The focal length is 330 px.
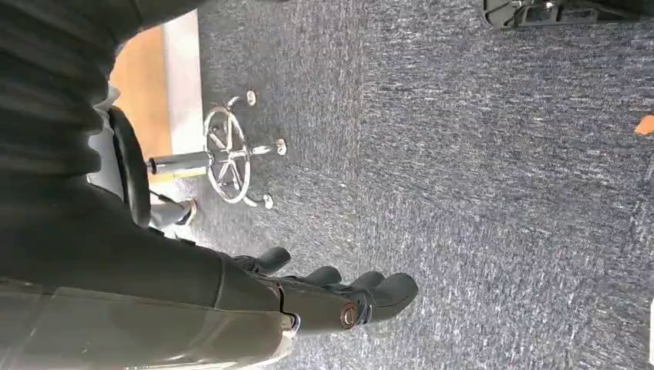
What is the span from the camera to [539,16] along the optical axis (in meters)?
0.469
